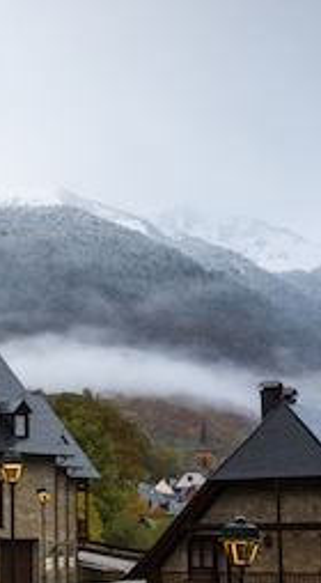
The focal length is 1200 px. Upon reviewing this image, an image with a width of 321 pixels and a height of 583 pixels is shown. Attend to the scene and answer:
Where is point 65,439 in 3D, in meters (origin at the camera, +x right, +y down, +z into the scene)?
(-4.82, 7.50, 60.69)

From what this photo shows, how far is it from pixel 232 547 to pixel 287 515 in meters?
18.6

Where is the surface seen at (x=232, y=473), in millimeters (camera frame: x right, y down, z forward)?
(2101, 5316, 35055)

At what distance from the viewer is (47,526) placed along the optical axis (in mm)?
57481

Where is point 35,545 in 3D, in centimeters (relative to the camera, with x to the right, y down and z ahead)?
(-588, 1192, 5634)

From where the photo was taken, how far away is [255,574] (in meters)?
34.6

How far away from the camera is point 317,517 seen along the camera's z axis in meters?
34.0

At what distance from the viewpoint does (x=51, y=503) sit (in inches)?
2285

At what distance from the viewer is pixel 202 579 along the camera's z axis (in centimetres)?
3534

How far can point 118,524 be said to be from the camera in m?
79.8

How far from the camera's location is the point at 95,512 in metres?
78.7

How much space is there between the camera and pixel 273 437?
35.2m

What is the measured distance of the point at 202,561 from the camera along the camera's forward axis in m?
35.9
